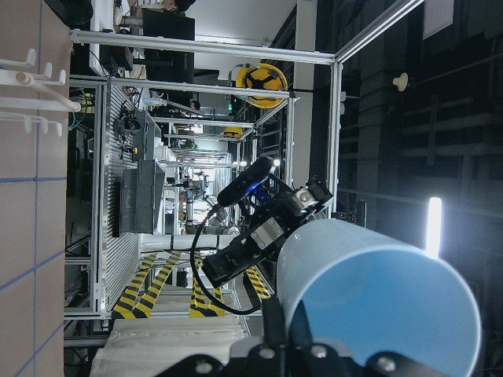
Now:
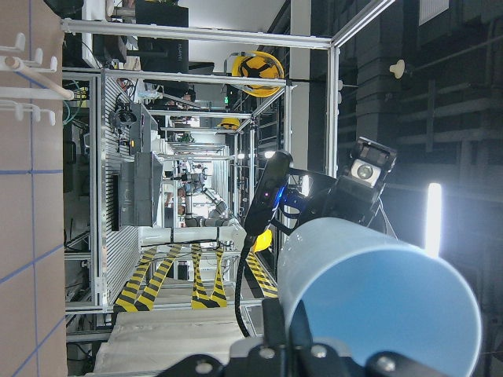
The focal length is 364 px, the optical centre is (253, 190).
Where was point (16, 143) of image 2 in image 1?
[23, 151]
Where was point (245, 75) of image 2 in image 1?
[249, 86]
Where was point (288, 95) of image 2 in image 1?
[291, 107]
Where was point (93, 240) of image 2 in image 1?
[93, 246]
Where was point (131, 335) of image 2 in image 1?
[128, 342]
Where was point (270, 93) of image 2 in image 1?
[273, 104]
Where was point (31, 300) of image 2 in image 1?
[31, 306]
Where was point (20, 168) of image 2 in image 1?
[25, 175]
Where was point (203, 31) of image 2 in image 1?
[209, 44]
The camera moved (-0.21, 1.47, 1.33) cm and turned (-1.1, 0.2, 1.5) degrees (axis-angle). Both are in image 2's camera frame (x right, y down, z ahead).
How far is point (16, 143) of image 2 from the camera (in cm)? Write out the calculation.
In image 1: (23, 151)
Lens distortion: small
With the camera's turn undone = (23, 151) rotated by (1.1, -0.2, -1.5) degrees = (20, 150)
Disparity in y = 150 − 143 = 7 px, too small to triangulate
Estimated depth ≈ 86.8 cm
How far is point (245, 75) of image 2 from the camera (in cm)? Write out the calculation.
In image 1: (249, 86)
Lens distortion: small
With the camera's turn undone = (249, 86) rotated by (1.1, -0.2, -1.5) degrees = (245, 79)
Disparity in y = 79 − 75 = 4 px, too small to triangulate
Estimated depth ≈ 194.7 cm
